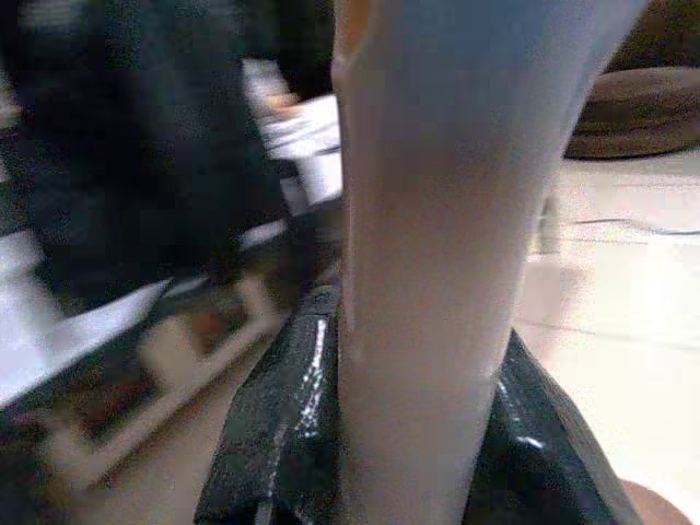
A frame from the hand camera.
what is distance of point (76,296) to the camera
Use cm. 42.6
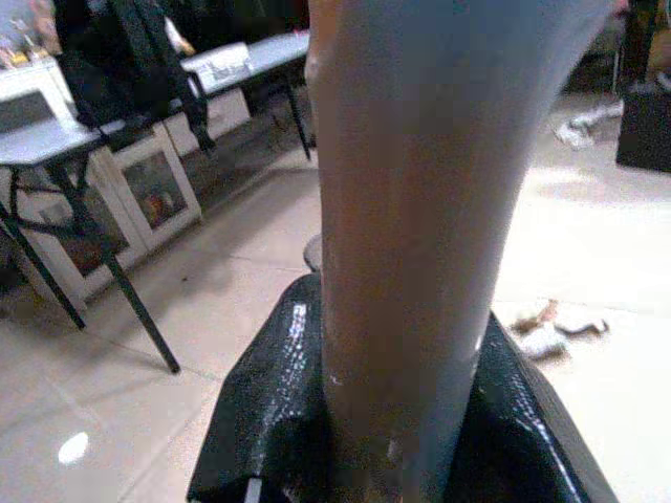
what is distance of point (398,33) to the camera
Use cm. 4.3
